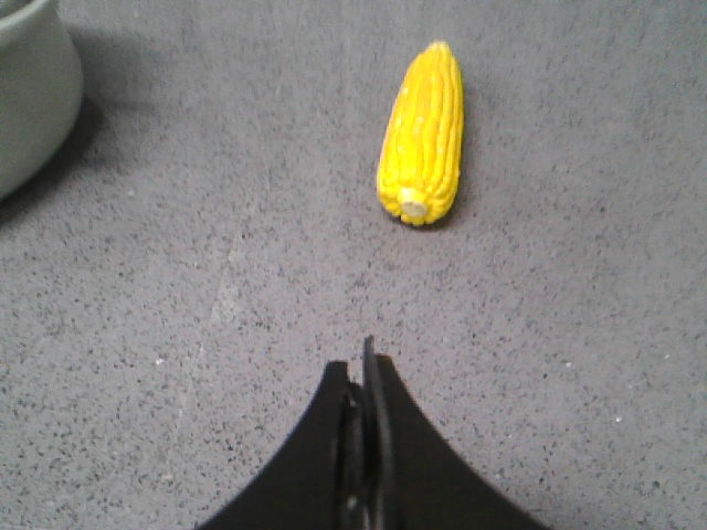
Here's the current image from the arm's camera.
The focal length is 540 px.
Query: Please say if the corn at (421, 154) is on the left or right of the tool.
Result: right
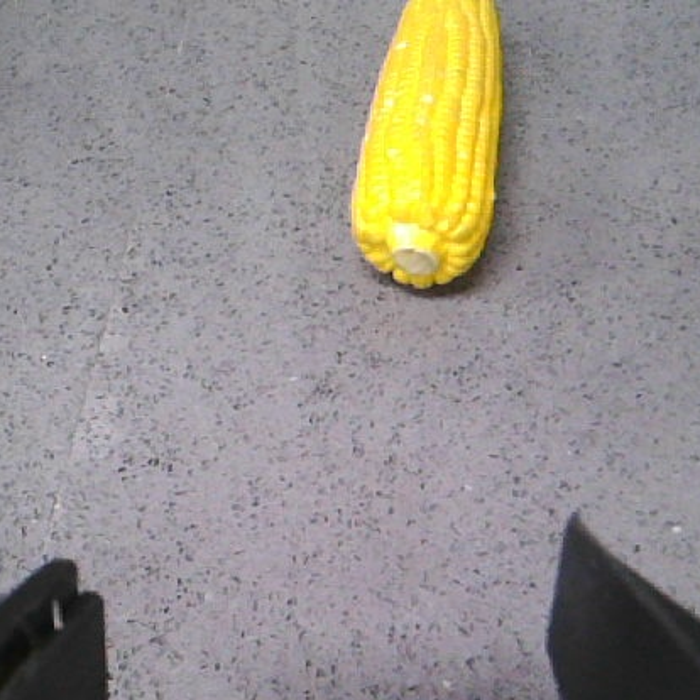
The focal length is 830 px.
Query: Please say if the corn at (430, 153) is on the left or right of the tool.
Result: right
